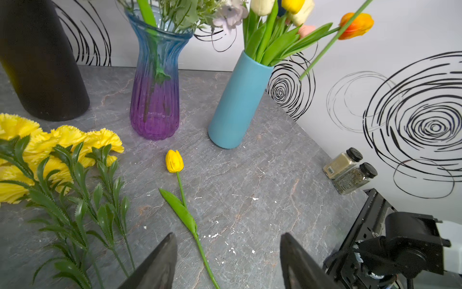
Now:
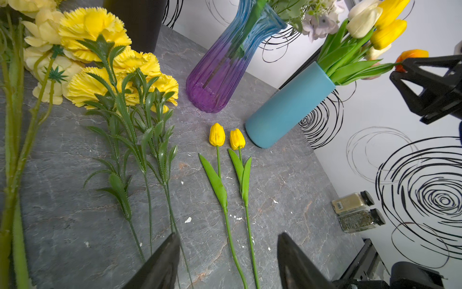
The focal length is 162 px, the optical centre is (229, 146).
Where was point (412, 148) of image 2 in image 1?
[389, 84]
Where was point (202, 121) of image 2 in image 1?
[159, 152]
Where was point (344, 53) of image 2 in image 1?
[260, 35]
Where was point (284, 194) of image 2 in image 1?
[264, 186]
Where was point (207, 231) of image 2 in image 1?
[180, 264]
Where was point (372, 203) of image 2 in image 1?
[360, 158]
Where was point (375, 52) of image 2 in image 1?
[298, 16]
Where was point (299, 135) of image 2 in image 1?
[277, 112]
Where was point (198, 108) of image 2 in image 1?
[152, 139]
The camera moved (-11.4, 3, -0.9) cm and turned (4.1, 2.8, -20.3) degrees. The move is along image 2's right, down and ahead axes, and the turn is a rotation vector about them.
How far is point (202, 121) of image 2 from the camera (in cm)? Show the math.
Match in image 1: (159, 152)
Lens distortion: small
With the camera's turn undone = (159, 152) rotated by (-4.1, -2.8, 20.3) degrees = (150, 137)
Disparity in x = 150 − 202 = -52 px
Pixels from centre = 150 − 229 = -79 px
Depth = (focal length × move right − pixels from centre × move ahead) / disparity = (162 × (-11.4) − (-79) × (-0.9)) / (-52) = (-1846.8 − 71.1) / (-52) = -1917.9 / (-52) = 36.9 cm
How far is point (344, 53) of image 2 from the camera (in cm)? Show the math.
Match in image 1: (260, 35)
Lens distortion: small, but non-square pixels can throw off triangulation
Depth by eye ≈ 29.1 cm
